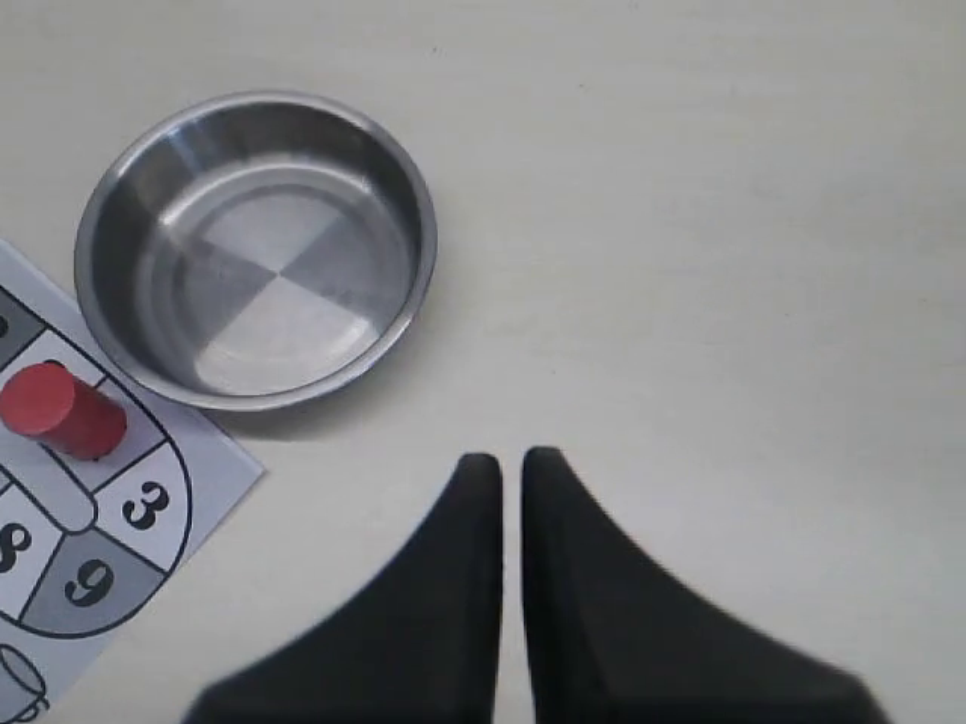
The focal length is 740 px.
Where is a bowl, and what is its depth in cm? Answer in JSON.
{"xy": [257, 249], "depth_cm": 42.0}
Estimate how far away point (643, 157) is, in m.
0.45
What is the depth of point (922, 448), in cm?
39.0
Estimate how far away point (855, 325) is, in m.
0.41
